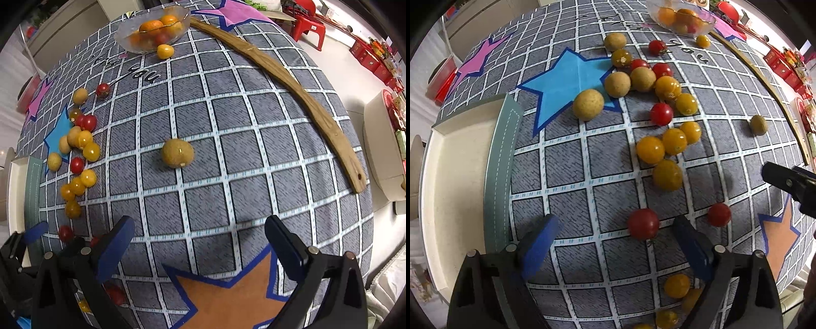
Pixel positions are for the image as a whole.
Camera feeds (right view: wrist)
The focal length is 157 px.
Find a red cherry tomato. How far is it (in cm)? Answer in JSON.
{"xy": [642, 223], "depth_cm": 9.6}
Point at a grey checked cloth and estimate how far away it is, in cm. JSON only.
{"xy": [572, 162], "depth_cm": 11.6}
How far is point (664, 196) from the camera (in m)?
0.110
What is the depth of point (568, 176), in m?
0.114
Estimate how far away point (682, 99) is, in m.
0.115
